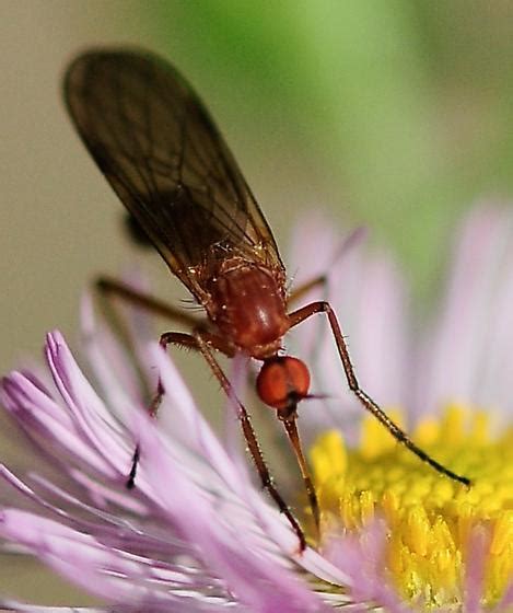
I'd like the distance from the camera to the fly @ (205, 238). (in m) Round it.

It's about 0.04 m away.

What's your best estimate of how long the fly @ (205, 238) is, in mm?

I make the fly @ (205, 238) about 10 mm.

